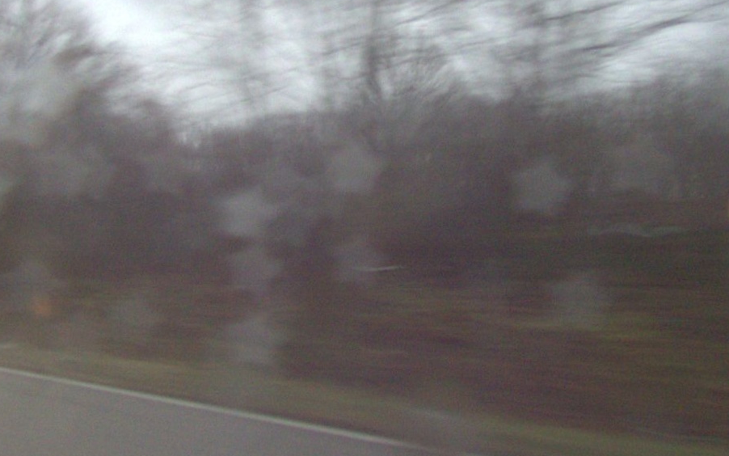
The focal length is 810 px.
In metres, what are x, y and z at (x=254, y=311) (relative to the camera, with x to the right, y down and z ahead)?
(-1.73, 1.27, 12.44)

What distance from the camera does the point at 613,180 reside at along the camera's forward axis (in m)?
10.2

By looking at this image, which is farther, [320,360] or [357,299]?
[357,299]

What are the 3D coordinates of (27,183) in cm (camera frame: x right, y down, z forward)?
(-786, -102, 1821)

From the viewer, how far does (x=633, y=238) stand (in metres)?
10.2

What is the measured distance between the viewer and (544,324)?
957 centimetres

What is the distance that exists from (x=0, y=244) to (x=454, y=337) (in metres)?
13.4

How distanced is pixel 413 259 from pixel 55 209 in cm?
954

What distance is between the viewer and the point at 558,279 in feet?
34.1

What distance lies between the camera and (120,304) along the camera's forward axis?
14.5 metres

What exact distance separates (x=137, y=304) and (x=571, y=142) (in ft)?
26.1

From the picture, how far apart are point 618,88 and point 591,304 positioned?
3.91m

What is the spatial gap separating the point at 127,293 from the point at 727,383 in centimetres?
1055

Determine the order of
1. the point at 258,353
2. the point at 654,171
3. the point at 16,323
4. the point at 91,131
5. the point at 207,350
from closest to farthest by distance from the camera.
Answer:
the point at 654,171, the point at 258,353, the point at 207,350, the point at 16,323, the point at 91,131

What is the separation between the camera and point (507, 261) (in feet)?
36.2

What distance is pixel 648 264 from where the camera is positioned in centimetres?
1003

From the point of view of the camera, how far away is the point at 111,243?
16.3 m

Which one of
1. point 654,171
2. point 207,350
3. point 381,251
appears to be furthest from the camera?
point 381,251

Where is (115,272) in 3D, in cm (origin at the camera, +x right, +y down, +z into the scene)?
(-510, 87, 1613)

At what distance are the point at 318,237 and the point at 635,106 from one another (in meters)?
5.11

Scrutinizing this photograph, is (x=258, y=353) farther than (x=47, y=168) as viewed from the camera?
No

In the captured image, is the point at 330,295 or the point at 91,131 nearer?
the point at 330,295

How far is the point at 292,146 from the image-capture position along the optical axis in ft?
49.8
